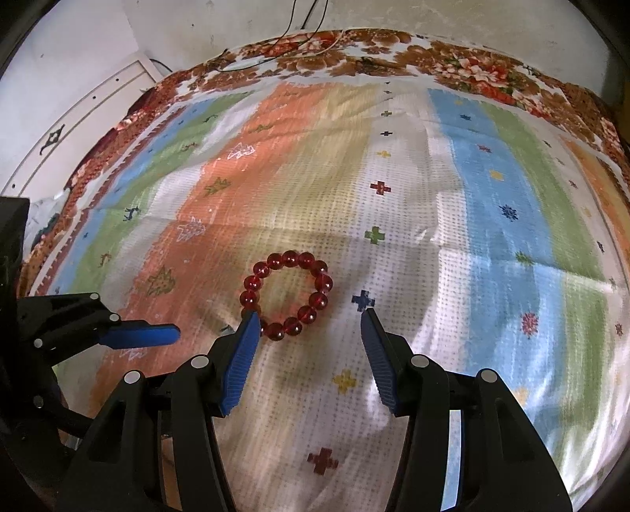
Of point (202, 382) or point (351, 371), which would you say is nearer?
point (202, 382)

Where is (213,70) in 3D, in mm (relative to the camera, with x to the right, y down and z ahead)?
(-366, -683, 627)

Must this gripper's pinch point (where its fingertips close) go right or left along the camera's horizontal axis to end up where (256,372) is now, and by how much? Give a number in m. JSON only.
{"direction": "left", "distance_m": 0.042}

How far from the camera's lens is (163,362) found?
16.3 cm

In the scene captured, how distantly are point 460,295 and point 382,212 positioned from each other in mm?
97

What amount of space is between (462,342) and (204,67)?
110.2cm

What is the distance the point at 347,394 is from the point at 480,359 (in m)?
0.097

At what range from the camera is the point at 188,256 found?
0.221 m

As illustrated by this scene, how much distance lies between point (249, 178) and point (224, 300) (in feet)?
0.497

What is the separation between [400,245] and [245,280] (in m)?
0.126

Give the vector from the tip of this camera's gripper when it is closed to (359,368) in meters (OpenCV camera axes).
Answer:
(0.028, 0.035, 0.014)

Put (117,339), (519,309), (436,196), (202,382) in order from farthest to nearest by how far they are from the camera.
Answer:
(436,196), (519,309), (117,339), (202,382)

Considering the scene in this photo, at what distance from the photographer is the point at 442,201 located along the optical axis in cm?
20.0

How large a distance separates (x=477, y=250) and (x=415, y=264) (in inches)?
2.38

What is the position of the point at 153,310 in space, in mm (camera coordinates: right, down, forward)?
(-153, 50, 191)

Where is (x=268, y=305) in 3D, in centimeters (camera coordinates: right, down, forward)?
(-3.4, 3.6, 18.0)

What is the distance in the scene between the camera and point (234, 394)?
7.3 centimetres

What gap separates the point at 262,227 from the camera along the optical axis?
0.727ft

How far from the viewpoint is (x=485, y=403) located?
0.050 meters

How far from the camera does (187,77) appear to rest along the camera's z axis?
0.654 meters

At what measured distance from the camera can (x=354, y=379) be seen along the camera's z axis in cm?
14.0

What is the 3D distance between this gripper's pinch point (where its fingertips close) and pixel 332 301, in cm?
4.4

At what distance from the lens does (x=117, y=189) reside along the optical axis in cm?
34.0

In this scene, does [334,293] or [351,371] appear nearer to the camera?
[351,371]

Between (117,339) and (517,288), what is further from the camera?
(517,288)

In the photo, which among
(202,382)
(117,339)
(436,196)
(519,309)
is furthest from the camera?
(436,196)

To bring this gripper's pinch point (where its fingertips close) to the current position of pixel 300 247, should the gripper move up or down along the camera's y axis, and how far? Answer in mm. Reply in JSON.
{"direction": "up", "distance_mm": 45}
